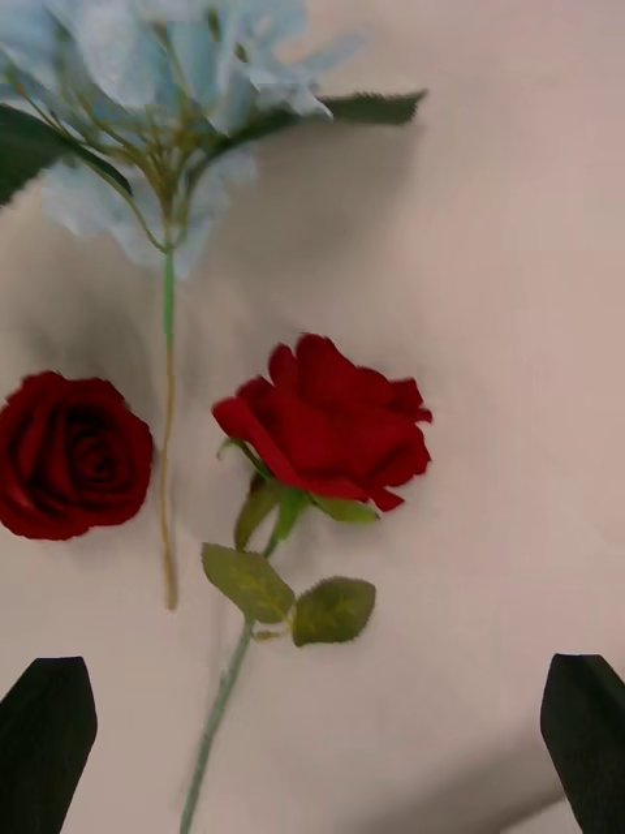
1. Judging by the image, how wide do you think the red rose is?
5.5 cm.
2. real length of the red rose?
8.3 cm.
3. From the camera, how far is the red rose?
19.9 cm.
